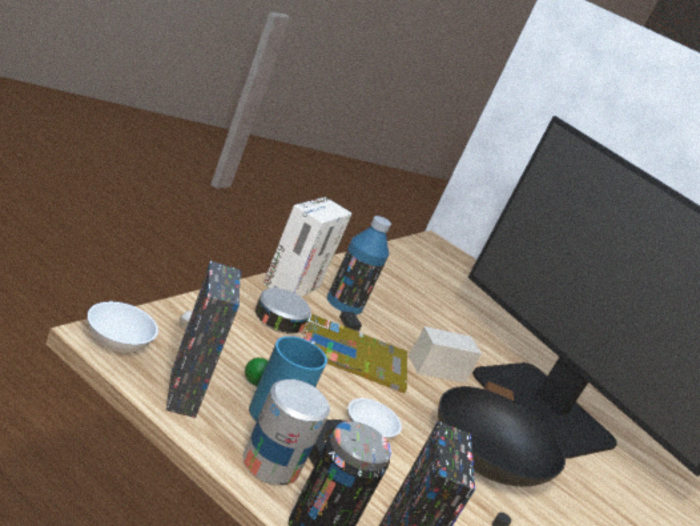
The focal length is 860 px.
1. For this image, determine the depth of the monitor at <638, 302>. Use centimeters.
132
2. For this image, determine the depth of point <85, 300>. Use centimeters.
264
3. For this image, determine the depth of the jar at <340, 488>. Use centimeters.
90
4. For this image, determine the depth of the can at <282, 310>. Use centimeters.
132
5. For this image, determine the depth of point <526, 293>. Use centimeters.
147
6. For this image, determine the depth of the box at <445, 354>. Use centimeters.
138
